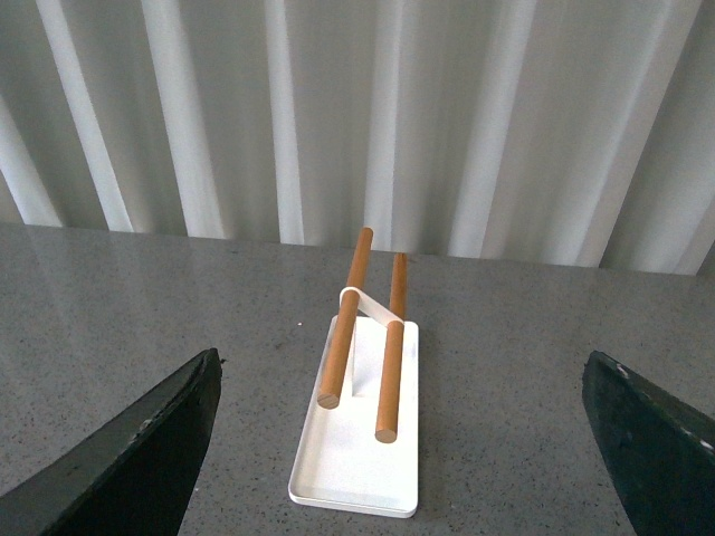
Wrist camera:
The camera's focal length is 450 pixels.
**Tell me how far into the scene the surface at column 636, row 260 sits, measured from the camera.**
725 millimeters

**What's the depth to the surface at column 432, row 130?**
630 millimeters

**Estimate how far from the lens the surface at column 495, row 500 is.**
364 millimeters

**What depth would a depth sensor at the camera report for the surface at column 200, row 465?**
91 millimeters

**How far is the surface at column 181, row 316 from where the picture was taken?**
568 millimeters

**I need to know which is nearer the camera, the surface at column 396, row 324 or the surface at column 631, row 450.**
the surface at column 631, row 450

